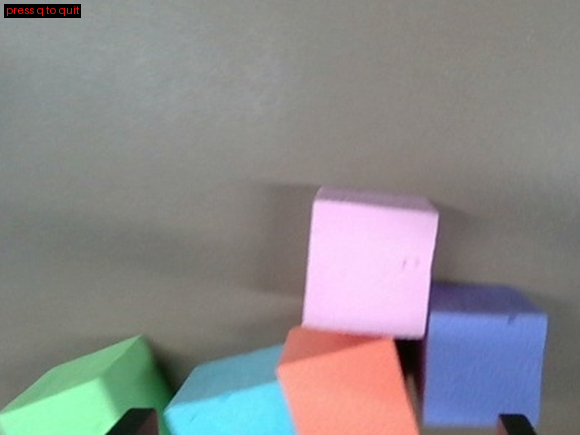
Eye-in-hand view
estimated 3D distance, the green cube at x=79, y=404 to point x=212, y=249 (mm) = 106
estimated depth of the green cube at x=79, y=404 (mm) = 304
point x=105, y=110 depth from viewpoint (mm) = 340
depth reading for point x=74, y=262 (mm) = 355
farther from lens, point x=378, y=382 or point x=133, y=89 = point x=133, y=89
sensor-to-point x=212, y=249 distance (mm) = 345
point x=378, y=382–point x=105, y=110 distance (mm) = 213
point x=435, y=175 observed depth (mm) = 323
